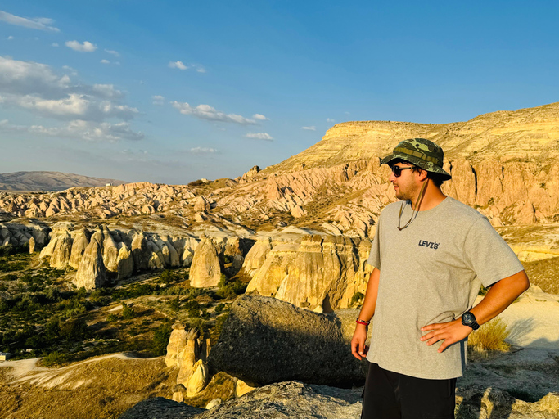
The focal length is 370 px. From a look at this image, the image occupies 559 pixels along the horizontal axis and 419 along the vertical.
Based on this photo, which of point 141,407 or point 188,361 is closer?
point 141,407

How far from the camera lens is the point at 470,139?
65488mm

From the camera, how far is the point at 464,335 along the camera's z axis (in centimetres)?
210

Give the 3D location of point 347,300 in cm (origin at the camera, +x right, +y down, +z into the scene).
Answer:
(362, 487, 1949)

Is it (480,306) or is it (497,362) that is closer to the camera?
(480,306)

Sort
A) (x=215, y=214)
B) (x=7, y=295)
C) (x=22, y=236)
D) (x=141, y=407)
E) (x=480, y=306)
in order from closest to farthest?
(x=480, y=306), (x=141, y=407), (x=7, y=295), (x=22, y=236), (x=215, y=214)

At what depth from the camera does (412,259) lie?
7.54ft

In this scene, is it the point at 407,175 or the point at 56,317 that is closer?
the point at 407,175

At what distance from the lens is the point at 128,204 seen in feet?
239

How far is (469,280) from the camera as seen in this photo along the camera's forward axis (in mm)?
2216

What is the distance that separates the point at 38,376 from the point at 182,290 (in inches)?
579

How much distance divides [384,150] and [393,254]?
79.7 meters

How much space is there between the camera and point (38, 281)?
2971 centimetres

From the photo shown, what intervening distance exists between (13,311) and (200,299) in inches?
464

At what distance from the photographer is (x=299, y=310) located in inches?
284

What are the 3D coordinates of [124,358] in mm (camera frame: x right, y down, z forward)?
(-5558, 5367, 13116)

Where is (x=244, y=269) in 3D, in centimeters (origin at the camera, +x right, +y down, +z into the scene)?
(-297, 507, 3076)

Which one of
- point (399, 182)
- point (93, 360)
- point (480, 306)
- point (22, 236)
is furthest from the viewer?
point (22, 236)

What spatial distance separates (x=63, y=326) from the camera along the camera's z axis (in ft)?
66.4

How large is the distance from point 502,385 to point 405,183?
5075 mm

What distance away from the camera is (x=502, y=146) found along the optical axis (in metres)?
58.7

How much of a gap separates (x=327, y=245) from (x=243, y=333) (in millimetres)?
14358

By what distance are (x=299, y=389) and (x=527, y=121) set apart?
69.9m
